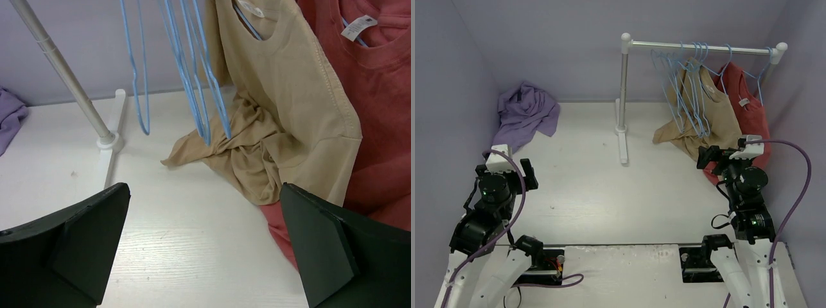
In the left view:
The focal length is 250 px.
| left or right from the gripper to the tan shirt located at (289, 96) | Right |
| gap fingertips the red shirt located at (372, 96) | 24 cm |
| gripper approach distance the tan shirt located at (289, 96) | 18 cm |
